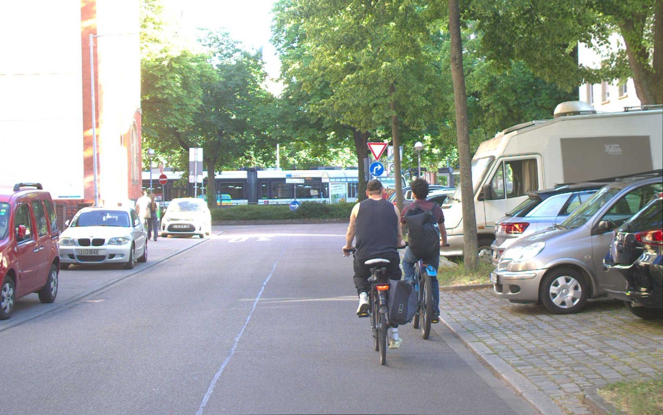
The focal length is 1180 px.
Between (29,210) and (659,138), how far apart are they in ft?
37.0

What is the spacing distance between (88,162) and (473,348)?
33.0 meters

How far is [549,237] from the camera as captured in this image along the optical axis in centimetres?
1509

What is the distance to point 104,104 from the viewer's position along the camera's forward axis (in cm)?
4141

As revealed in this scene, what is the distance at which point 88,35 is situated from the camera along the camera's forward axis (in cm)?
4389

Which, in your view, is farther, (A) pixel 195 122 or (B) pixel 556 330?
(A) pixel 195 122

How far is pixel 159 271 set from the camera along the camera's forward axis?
26.8 metres

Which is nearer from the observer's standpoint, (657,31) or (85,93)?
(657,31)

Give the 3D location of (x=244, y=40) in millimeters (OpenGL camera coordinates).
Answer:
(-4945, 9395, -68743)

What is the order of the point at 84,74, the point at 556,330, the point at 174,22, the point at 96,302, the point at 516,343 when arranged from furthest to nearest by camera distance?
the point at 174,22, the point at 84,74, the point at 96,302, the point at 556,330, the point at 516,343

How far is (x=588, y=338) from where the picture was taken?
12.7 m

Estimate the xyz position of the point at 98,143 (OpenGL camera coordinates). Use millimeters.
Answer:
(-8528, 2206, -43821)

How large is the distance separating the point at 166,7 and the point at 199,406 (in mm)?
48697

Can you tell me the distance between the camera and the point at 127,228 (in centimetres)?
2723

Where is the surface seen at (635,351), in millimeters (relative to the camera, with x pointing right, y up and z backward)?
(2959, -1417, -11417)

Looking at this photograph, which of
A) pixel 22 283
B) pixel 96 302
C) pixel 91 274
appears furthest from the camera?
pixel 91 274

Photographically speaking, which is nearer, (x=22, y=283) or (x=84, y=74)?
(x=22, y=283)

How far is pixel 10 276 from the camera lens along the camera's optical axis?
15.7 meters

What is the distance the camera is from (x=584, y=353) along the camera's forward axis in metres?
11.5

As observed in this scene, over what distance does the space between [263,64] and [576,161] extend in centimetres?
4657

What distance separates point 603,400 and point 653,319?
5.05m

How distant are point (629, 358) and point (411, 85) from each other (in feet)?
73.9

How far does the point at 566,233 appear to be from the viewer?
1499 centimetres
